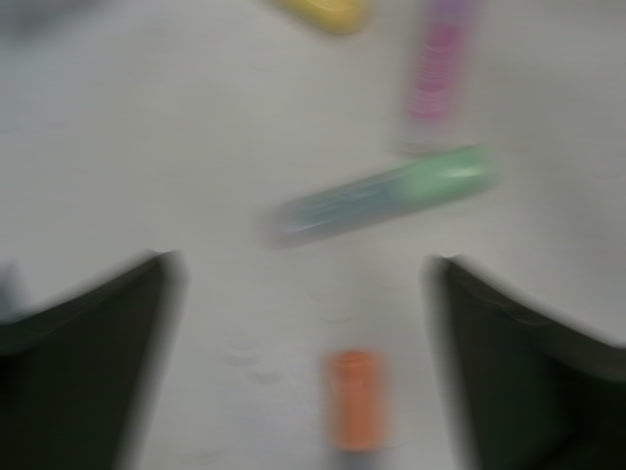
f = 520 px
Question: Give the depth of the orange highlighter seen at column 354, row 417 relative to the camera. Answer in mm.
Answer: 252

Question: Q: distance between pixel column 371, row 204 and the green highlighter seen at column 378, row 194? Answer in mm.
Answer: 6

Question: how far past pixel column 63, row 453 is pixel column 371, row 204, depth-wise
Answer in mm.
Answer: 178

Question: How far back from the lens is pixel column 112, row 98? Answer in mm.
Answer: 323

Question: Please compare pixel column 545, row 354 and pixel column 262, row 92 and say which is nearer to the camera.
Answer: pixel column 545, row 354

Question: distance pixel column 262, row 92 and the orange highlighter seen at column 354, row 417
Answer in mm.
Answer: 185

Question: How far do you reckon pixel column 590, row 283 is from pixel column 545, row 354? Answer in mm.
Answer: 202

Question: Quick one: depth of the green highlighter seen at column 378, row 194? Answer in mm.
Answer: 268

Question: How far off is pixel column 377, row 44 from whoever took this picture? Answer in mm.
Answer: 295

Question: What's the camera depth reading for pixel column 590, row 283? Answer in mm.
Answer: 256

